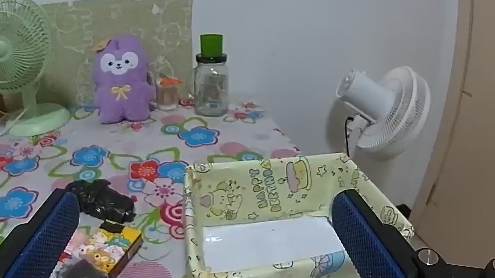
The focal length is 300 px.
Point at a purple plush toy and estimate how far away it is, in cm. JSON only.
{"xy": [124, 93], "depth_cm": 67.3}
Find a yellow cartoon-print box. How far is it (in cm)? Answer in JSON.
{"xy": [239, 194], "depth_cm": 33.8}
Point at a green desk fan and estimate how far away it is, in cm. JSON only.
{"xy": [5, 31], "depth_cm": 49.5}
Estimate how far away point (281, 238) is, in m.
0.332
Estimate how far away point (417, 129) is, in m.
0.643
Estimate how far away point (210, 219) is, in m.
0.345
